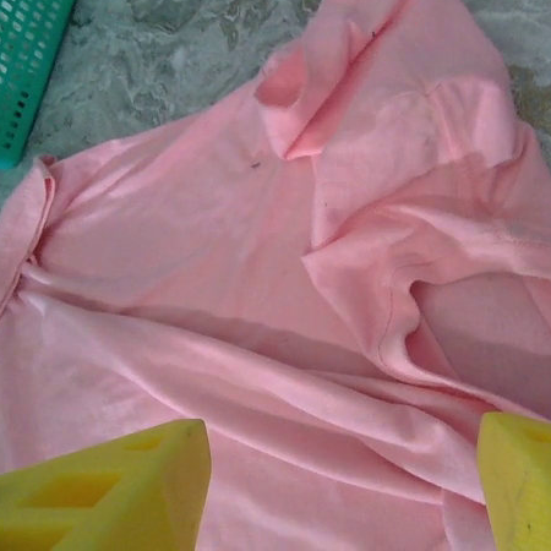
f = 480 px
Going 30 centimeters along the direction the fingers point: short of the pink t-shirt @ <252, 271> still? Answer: Nope
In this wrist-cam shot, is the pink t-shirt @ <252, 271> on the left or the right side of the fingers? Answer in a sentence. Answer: The pink t-shirt @ <252, 271> lies to the gripper's left.
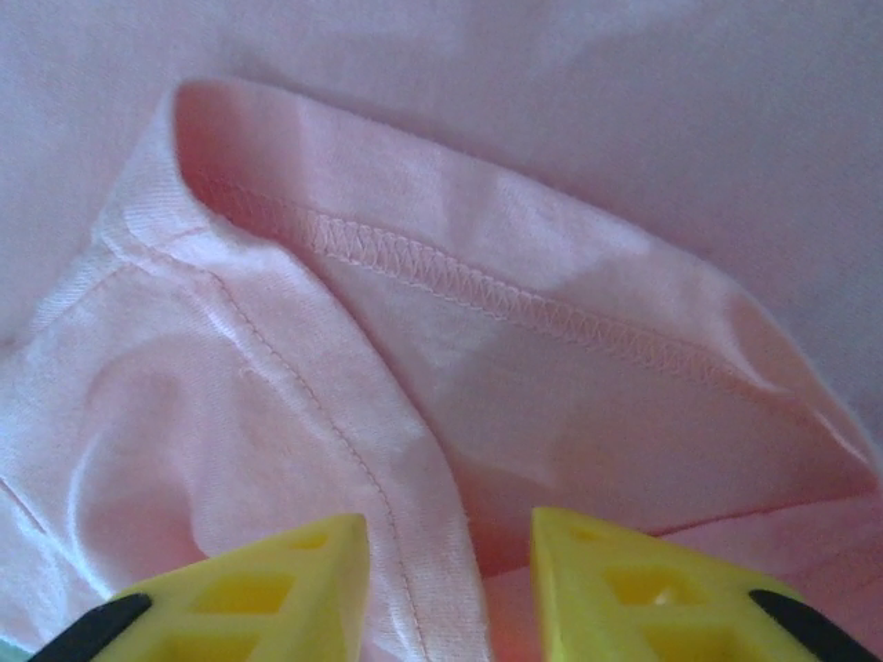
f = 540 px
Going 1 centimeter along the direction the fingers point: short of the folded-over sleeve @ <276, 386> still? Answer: Yep
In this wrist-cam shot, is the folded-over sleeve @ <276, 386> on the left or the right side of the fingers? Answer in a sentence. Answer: The folded-over sleeve @ <276, 386> lies to the gripper's left.
